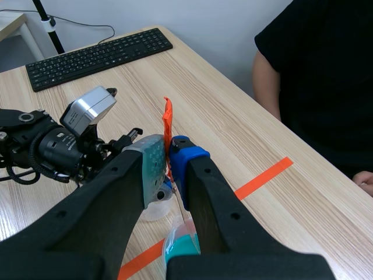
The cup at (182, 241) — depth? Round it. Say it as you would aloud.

Thirty-four centimetres.

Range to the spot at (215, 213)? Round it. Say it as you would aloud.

Seven centimetres.

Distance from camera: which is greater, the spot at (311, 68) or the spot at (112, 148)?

The spot at (311, 68).

